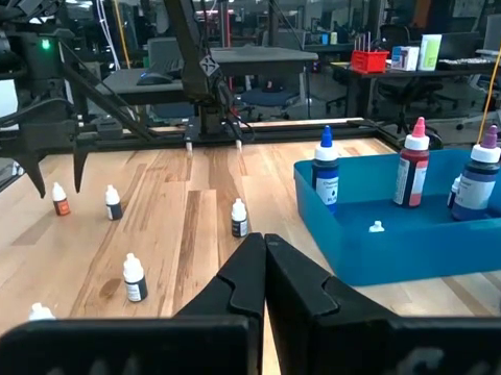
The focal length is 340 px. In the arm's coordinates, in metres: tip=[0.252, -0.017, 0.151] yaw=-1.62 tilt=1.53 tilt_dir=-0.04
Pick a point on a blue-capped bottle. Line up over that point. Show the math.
Blue-capped bottle: pixel (325, 163)
Going straight down, the gripper lands: below the picture
Gap right in the picture ≈ 0.101 m
Gap up in the picture ≈ 0.305 m
Picture right, in the arm's axes = (cos(yaw), sin(yaw)) = (cos(-1.62), sin(-1.62)) = (-0.049, -0.999)
Picture up, in the arm's axes = (-sin(yaw), cos(yaw)) = (0.999, -0.049)
Move = gap right · picture right + gap up · picture up = 0.101 · (-0.049, -0.999) + 0.305 · (0.999, -0.049) = (0.300, -0.116) m
New position = tip + move = (0.252, -0.017) + (0.300, -0.116) = (0.552, -0.133) m
Length of the move = √(0.300² + (-0.116)²) = 0.322 m
Lined up before the move (within 0.02 m)? 0.322 ≥ 0.02, so no
